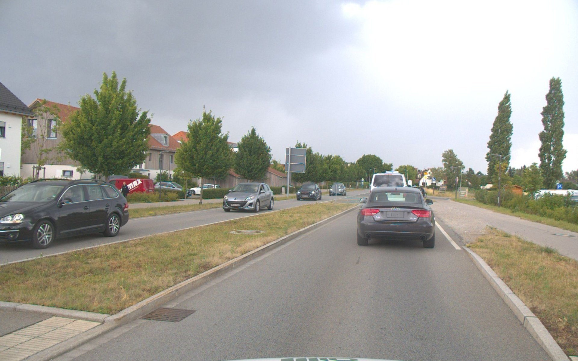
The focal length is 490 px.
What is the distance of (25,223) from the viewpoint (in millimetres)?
10222

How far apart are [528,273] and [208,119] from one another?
105 ft

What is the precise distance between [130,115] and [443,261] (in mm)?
19505

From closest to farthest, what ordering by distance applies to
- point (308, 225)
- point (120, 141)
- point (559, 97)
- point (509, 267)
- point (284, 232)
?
point (509, 267) < point (284, 232) < point (308, 225) < point (120, 141) < point (559, 97)

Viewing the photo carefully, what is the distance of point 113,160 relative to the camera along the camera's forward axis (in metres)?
24.7

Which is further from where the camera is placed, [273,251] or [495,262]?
[273,251]

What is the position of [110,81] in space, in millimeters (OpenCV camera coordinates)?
(-9837, -4918, 26036)

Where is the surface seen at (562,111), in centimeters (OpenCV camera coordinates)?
(3913, -913, 7066)

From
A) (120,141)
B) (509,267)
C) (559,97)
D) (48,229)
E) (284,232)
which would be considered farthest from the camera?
(559,97)

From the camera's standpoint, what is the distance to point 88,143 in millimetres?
24372

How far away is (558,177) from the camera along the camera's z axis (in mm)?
71185

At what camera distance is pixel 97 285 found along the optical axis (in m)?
6.86

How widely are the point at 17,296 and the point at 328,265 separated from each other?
16.4 ft

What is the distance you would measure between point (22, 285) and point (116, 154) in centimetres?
1885

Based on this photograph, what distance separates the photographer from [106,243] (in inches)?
458

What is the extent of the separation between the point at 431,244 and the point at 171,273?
609 cm

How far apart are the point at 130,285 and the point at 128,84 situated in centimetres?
2144

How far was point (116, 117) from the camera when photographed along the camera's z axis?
79.5ft

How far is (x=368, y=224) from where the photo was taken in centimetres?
1093

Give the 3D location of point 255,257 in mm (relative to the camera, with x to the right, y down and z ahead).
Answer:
(-759, 1511, 9649)

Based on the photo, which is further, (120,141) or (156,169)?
(156,169)

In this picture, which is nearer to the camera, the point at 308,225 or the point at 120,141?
the point at 308,225

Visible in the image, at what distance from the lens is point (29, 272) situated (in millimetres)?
7397
